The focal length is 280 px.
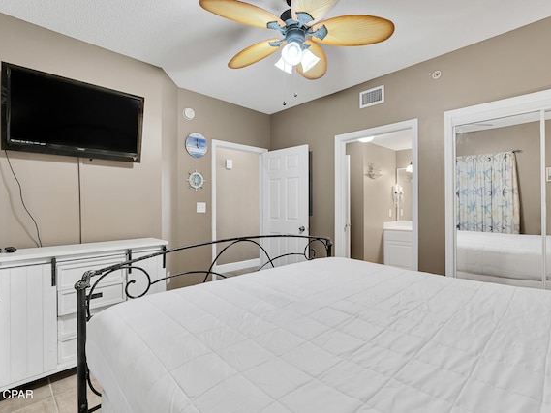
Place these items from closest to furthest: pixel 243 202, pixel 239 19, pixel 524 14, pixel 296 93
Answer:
pixel 239 19, pixel 524 14, pixel 296 93, pixel 243 202

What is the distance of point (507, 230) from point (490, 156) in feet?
2.15

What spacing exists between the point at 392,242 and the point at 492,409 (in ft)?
15.4

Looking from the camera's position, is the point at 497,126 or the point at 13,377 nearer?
the point at 13,377

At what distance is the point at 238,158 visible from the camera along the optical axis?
17.5ft

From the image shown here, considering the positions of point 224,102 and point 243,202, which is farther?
point 243,202

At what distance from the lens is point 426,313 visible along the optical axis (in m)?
1.17

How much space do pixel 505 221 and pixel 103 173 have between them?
356cm

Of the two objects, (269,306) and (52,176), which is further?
(52,176)

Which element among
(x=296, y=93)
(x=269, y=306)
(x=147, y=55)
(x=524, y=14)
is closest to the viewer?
(x=269, y=306)

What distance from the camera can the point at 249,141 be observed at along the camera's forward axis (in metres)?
4.08

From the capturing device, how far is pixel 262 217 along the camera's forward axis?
167 inches

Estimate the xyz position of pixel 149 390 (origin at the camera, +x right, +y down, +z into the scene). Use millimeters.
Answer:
(-341, 497, 749)

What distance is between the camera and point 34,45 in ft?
7.23

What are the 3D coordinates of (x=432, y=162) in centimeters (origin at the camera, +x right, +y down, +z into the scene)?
(151, -43, 269)

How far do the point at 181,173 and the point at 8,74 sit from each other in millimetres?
1667

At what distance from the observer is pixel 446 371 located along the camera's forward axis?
76 centimetres

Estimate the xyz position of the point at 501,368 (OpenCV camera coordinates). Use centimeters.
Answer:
(63, 45, 78)

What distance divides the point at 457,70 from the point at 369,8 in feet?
3.75

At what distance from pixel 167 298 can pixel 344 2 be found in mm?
2167

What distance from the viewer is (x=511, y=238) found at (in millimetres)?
2338

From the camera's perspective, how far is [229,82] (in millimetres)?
3196

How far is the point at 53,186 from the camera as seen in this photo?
2292mm
